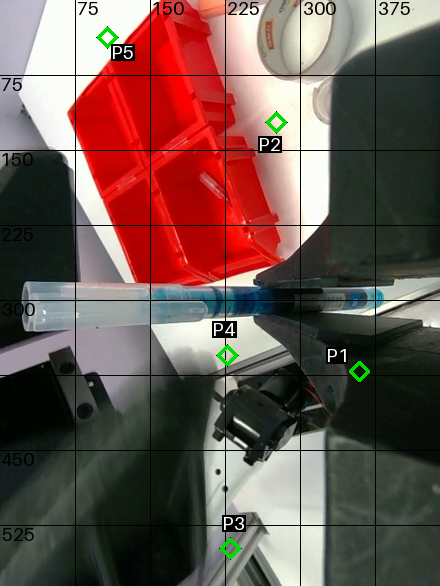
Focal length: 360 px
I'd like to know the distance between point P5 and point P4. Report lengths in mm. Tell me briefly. Looks like 540 mm.
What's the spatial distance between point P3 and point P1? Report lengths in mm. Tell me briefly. Just about 772 mm.
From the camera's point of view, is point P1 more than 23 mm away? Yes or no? yes
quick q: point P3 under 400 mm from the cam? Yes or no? no
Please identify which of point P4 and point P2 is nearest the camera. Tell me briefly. Going with point P2.
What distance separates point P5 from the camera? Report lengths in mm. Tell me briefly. Estimated at 549 mm.
